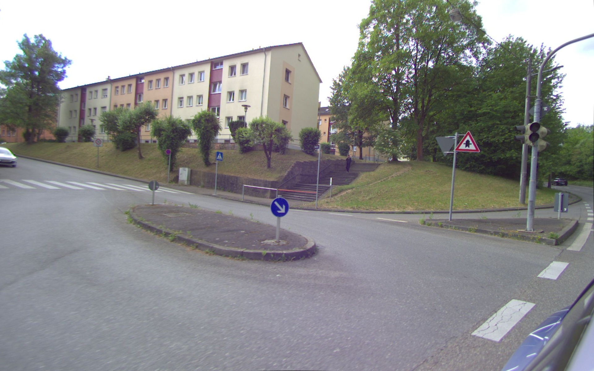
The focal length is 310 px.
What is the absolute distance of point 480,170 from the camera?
30.9 m

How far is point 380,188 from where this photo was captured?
2246 centimetres

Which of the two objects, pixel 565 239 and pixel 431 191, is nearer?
pixel 565 239

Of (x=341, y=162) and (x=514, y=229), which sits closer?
(x=514, y=229)

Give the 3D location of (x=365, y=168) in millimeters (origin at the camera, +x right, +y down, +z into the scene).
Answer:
(7749, -1375, 32649)

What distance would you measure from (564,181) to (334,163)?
56522 mm

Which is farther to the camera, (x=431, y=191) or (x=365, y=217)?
(x=431, y=191)

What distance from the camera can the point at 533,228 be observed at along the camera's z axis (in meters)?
8.86

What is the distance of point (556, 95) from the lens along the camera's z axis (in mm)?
26538

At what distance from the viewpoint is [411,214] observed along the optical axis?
15.2m

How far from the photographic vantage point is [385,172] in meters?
27.6

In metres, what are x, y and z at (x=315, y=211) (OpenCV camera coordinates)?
(1.20, 1.48, 16.27)

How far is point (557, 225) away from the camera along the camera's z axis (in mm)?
9449

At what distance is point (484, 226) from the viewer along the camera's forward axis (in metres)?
9.79

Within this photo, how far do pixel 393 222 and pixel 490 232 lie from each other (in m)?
3.23

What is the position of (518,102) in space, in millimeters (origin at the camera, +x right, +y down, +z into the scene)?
(19489, -6620, 26591)

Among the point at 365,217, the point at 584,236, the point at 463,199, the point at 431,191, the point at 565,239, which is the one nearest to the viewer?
the point at 565,239

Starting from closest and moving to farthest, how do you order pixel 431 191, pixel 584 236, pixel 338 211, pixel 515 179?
pixel 584 236
pixel 338 211
pixel 431 191
pixel 515 179

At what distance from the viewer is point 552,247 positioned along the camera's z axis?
7.18 m

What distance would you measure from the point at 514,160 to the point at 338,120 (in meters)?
31.5

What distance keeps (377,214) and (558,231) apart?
7.96m

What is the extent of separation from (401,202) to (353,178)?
26.1 feet

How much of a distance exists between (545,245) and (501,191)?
19.3 meters
